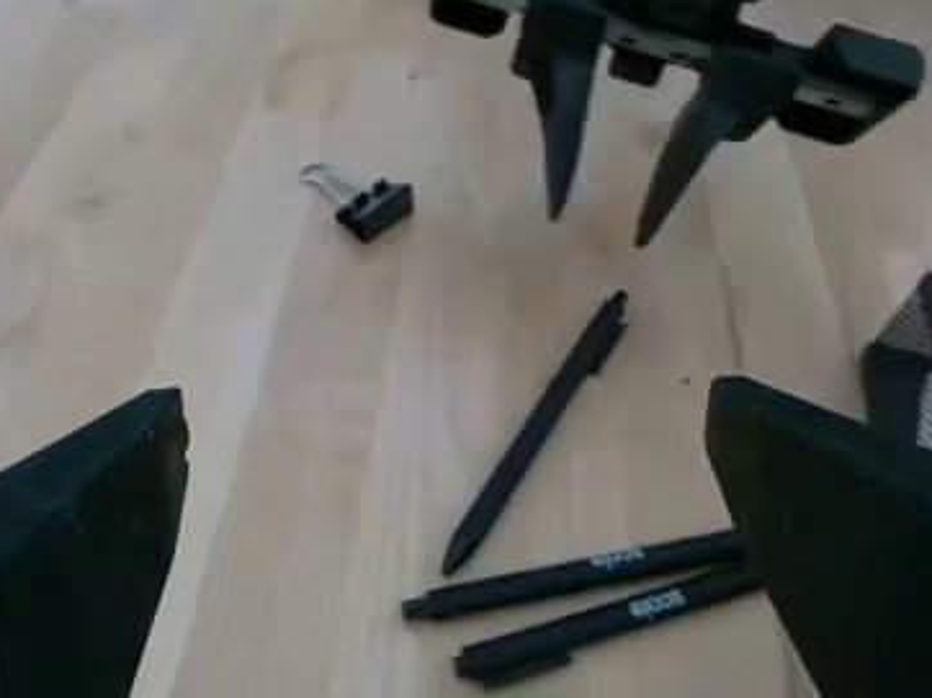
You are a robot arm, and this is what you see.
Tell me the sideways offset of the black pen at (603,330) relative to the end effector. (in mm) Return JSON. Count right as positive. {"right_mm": 85}
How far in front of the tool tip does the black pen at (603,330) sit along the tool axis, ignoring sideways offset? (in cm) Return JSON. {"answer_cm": 21.1}
